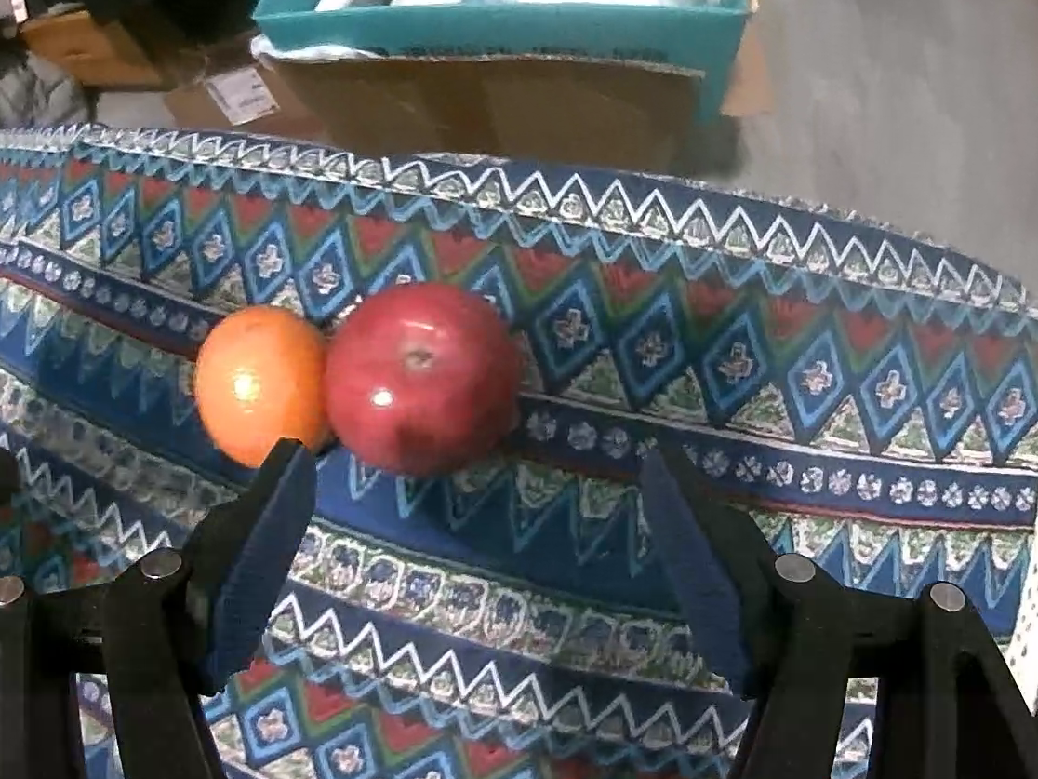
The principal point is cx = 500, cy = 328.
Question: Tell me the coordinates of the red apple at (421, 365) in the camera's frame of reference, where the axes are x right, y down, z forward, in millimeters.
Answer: -18, 18, 179

